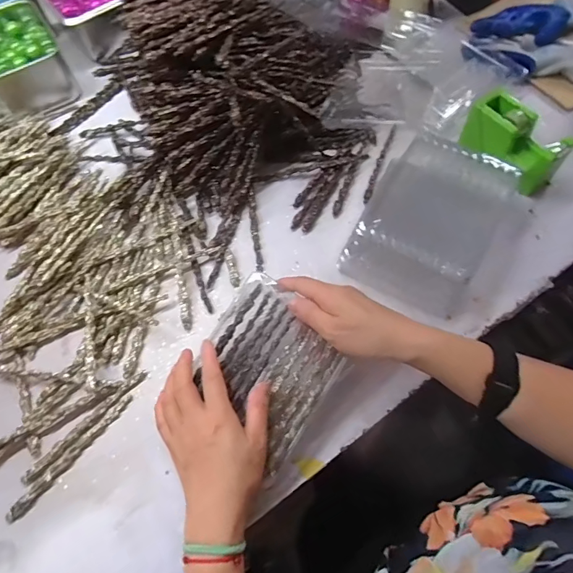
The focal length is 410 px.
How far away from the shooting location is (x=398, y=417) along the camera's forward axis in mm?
543

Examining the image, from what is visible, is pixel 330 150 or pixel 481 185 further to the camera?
pixel 330 150

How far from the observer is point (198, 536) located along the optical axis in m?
0.366

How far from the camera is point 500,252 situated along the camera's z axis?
527mm

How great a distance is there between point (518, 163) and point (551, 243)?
11.2 centimetres

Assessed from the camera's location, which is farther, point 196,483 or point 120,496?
point 120,496

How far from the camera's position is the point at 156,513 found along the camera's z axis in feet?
1.401

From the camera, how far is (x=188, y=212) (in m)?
0.567

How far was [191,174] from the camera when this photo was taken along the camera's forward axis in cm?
54.2

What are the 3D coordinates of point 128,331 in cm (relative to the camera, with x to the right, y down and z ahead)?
(-19.1, 5.2, 50.2)

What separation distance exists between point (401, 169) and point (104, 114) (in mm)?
477

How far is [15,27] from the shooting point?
0.655 metres

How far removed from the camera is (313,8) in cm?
71.1

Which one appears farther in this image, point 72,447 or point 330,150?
point 330,150

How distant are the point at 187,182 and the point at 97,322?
212 mm

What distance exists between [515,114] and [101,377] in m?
0.599

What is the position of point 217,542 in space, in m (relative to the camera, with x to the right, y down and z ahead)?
(-0.057, 0.212, 0.359)

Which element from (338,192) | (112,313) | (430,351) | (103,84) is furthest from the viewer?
(103,84)

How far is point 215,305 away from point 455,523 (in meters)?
0.331

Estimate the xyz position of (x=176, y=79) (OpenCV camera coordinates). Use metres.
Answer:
(-0.145, -0.274, 0.525)

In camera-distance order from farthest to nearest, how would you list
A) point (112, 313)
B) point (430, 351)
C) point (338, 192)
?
point (338, 192) → point (112, 313) → point (430, 351)

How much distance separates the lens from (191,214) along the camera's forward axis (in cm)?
56.1

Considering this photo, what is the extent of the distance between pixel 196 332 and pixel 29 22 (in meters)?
0.617
